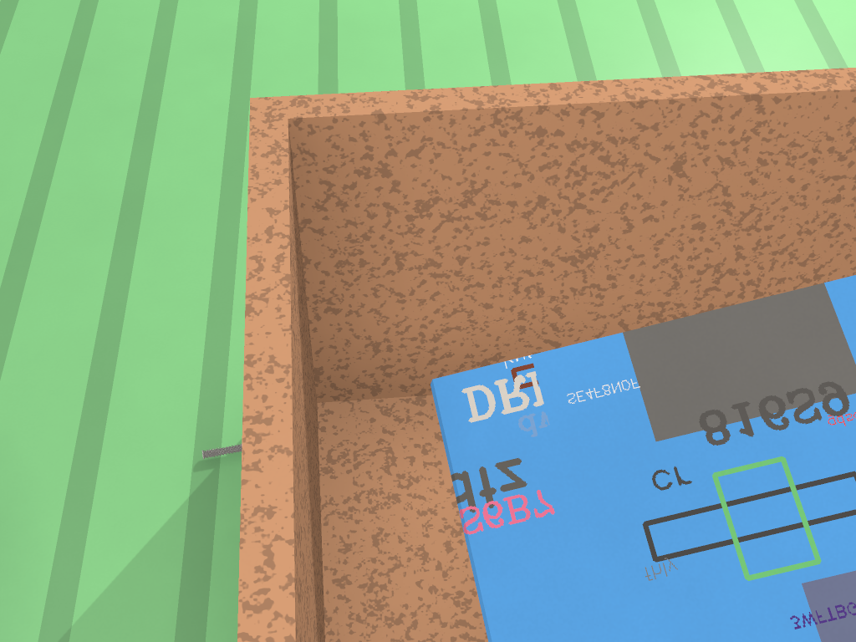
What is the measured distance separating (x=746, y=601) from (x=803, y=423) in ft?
0.13

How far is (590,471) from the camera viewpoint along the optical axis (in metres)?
0.25

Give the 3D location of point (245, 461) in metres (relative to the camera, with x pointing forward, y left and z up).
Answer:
(0.226, 0.036, -0.027)

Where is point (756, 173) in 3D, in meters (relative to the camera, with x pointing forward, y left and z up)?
(0.331, -0.094, 0.042)

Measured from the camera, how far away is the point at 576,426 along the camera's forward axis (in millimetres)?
257

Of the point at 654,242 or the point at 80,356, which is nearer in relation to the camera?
the point at 654,242

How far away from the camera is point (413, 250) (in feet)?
1.12

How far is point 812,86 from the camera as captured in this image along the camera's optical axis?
313mm

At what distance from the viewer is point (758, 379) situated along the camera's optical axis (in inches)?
10.08

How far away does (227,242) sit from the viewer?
1.464 feet

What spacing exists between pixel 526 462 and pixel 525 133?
100 mm

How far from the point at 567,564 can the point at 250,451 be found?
72 millimetres

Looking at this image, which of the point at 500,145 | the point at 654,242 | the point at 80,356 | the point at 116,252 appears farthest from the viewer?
the point at 116,252

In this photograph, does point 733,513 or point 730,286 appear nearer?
point 733,513

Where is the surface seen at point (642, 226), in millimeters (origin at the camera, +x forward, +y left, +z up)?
(342, -64, 28)

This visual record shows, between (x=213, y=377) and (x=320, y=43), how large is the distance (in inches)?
8.18

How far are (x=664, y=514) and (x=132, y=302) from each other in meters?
0.24

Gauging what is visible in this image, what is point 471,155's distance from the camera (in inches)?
12.47

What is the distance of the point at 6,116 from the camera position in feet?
1.64

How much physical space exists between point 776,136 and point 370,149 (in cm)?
11.3

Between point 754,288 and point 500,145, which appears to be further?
point 754,288

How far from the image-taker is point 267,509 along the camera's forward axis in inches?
8.60

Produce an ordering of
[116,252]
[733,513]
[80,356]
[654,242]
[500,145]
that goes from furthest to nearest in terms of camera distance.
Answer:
1. [116,252]
2. [80,356]
3. [654,242]
4. [500,145]
5. [733,513]
